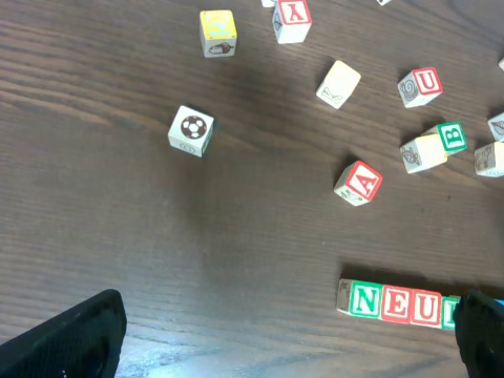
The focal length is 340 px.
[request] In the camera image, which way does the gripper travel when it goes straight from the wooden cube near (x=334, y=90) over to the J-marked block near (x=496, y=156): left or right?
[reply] right
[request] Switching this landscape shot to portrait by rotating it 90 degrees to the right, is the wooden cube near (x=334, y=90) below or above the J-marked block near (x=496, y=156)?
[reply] above
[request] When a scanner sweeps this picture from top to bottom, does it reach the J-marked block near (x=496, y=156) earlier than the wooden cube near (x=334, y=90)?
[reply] no
